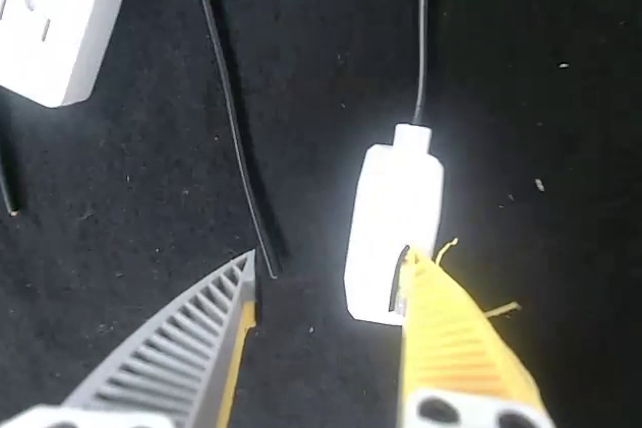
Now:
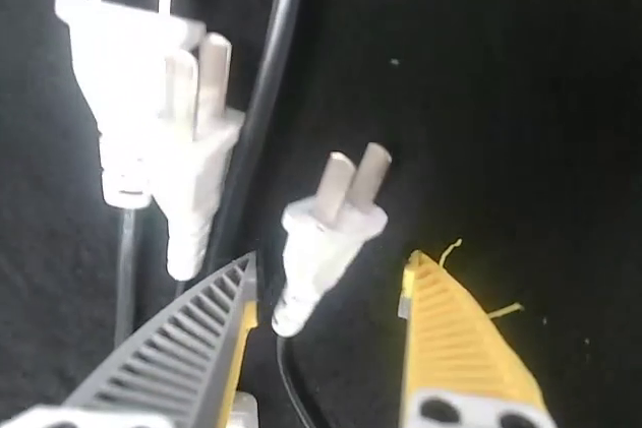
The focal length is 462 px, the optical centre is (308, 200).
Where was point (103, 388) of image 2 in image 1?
on the gripper
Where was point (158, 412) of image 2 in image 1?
on the gripper
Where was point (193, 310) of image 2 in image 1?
on the gripper
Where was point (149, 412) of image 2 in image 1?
on the gripper
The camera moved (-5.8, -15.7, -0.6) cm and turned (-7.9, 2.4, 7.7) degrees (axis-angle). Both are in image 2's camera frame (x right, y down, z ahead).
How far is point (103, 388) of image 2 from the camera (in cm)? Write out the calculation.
Same point in image 1: it moves with the camera, so can't triangulate
Depth by eye ≈ 8.1 cm
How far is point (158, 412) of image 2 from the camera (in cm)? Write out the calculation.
Same point in image 1: it moves with the camera, so can't triangulate
Depth by eye ≈ 7.7 cm
